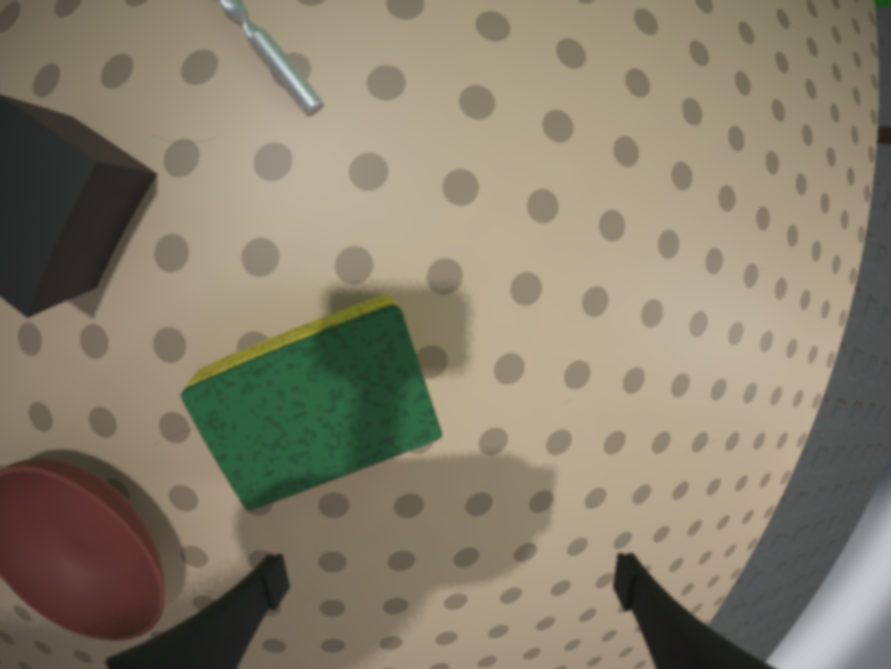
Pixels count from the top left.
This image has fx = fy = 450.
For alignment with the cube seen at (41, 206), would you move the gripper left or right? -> left
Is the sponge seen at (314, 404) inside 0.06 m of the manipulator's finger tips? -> no
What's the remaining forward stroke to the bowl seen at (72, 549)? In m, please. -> 0.057 m
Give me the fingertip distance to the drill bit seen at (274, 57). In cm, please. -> 22.0 cm
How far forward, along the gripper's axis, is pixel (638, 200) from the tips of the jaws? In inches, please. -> 5.3 in
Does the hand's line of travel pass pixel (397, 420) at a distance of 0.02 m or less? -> no
